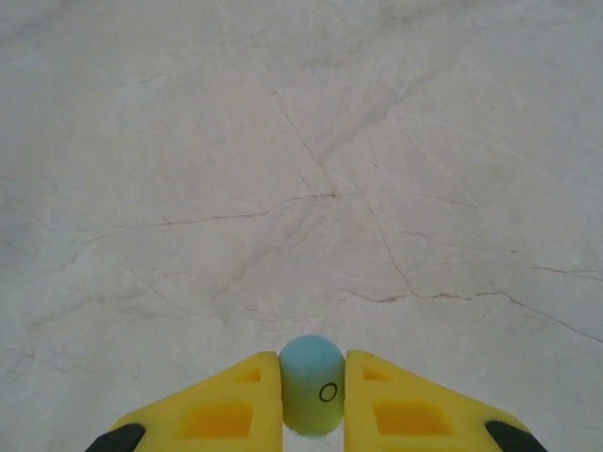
- the pale stone worktop seen at <398, 172> camera depth: 18.7 cm
- Euclidean the pale stone worktop seen at <398, 172>–the held earbud seen at <311, 379>: 12.4 cm
- the held earbud seen at <311, 379> depth: 8.3 cm
- distance from pixel <32, 250> to pixel <569, 78>: 31.3 cm
- pixel <569, 78> camera range: 16.0 cm
